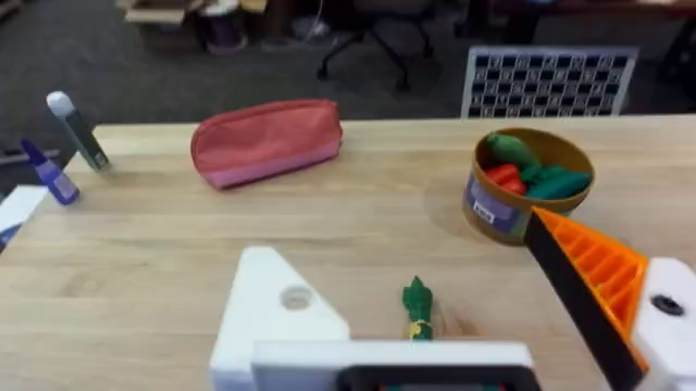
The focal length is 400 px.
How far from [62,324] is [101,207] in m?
0.197

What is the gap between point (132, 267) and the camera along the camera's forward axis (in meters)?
0.527

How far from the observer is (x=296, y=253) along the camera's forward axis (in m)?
0.528

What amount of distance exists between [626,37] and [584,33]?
0.272 meters

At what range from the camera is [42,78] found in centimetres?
281.7

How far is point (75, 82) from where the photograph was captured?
275.9cm

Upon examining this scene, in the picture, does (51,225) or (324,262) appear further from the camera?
(51,225)

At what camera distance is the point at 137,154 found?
0.696 m

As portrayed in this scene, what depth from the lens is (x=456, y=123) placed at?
70.8cm

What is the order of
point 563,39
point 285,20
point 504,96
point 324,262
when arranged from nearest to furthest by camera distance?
point 324,262
point 504,96
point 563,39
point 285,20

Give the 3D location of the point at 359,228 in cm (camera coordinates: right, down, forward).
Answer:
(2.0, 4.1, 55.1)

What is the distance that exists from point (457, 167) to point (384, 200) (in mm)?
136

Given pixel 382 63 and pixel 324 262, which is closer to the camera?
pixel 324 262

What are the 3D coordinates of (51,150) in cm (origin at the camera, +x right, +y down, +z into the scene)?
(-165.3, -27.7, 223.1)

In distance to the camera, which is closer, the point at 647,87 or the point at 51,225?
the point at 51,225

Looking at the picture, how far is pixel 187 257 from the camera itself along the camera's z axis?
1.757 ft

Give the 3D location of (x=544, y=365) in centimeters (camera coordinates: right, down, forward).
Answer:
(20.9, 17.4, 41.4)

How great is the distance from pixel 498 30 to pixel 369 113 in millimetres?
1414

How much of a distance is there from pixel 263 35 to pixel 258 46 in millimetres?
176

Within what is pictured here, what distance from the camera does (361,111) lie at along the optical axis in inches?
92.61

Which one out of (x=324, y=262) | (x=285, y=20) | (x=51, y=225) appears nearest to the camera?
(x=324, y=262)

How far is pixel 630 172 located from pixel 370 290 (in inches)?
17.64

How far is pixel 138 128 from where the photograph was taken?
75.2 centimetres
